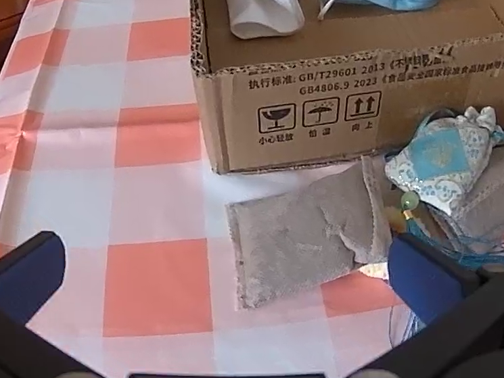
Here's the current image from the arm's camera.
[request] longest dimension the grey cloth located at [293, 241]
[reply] roughly 8.1 centimetres
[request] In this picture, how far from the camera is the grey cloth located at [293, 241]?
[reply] roughly 24.5 centimetres
